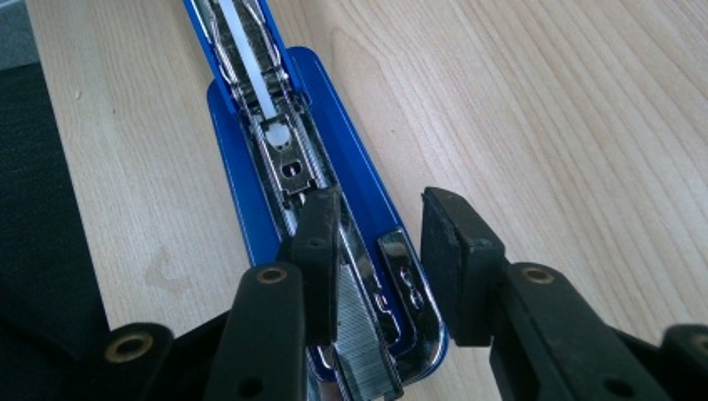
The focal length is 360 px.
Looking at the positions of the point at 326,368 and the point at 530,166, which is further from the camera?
the point at 530,166

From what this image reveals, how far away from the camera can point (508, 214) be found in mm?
139

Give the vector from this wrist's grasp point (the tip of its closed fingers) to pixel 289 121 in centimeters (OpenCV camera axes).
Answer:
(-2.9, -3.2, 0.6)

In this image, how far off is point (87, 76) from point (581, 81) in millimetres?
214

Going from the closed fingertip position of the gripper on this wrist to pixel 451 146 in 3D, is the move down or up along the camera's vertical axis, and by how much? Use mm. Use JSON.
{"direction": "up", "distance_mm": 28}

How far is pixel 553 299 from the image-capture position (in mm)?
62

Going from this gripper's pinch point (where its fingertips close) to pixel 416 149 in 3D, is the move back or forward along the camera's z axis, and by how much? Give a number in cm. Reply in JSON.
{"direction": "forward", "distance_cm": 3.4}

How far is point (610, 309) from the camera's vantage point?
13.0 centimetres

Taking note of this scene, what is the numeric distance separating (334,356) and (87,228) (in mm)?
116

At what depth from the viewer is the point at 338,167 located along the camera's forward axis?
135 millimetres

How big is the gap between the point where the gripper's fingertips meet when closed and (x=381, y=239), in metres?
0.01

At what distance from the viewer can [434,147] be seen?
0.479ft

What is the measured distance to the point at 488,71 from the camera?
0.15 metres

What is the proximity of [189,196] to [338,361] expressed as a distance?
0.09 m

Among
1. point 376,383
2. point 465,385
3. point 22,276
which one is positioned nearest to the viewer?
point 376,383

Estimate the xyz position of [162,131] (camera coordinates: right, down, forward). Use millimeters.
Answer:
(-81, -29, 153)

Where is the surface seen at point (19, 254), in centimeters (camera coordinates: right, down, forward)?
(-18.2, 3.0, 19.6)

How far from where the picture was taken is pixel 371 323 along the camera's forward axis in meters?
0.10

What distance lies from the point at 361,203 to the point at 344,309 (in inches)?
1.67

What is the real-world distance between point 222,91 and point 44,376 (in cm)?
20.6

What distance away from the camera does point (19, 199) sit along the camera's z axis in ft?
0.64

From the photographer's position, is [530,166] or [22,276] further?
[22,276]

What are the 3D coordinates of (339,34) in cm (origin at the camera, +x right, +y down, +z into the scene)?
(-0.6, -7.3, 15.9)

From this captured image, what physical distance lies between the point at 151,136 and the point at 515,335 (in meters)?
0.15

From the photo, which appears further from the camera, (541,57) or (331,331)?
(541,57)

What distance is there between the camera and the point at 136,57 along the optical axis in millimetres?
162

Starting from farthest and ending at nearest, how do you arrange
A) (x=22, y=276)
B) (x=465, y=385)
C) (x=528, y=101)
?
(x=22, y=276), (x=528, y=101), (x=465, y=385)
